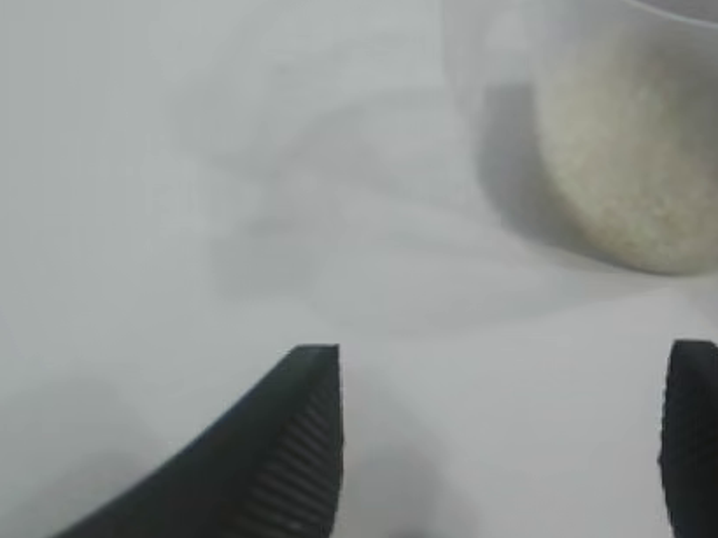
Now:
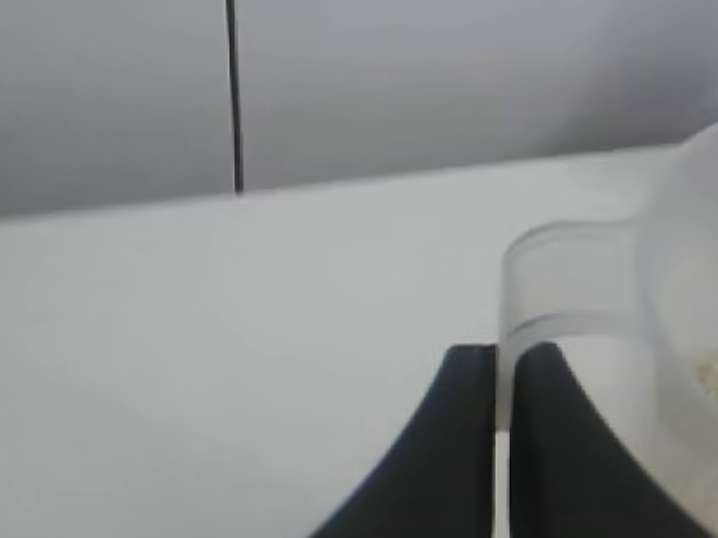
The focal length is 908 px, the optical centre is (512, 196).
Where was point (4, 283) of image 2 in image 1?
out of view
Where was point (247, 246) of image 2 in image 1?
out of view
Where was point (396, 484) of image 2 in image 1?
on the gripper
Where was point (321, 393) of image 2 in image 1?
out of view
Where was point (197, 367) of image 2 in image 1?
out of view
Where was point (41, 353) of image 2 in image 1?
out of view
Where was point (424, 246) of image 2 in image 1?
out of view
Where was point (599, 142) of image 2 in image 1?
out of view
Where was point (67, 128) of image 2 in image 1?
out of view
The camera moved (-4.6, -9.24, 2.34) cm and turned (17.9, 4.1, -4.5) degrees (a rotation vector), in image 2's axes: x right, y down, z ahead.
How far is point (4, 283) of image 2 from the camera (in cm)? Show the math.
Same point in image 1: out of view, so can't triangulate
Estimated depth ≈ 33.7 cm
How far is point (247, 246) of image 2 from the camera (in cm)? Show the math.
Same point in image 1: out of view, so can't triangulate
Estimated depth ≈ 37.1 cm
